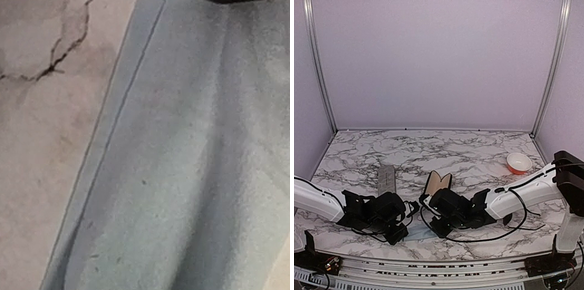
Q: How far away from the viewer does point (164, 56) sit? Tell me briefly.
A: Depth: 103 millimetres.
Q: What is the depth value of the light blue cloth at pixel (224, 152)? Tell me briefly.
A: Roughly 105 millimetres.
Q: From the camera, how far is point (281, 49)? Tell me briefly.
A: 111 millimetres, roughly.
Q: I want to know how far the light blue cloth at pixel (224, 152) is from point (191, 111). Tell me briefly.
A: Approximately 15 millimetres.
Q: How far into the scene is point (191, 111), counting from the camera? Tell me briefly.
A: It's roughly 104 millimetres from the lens.
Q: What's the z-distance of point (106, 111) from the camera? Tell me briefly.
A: About 100 millimetres.
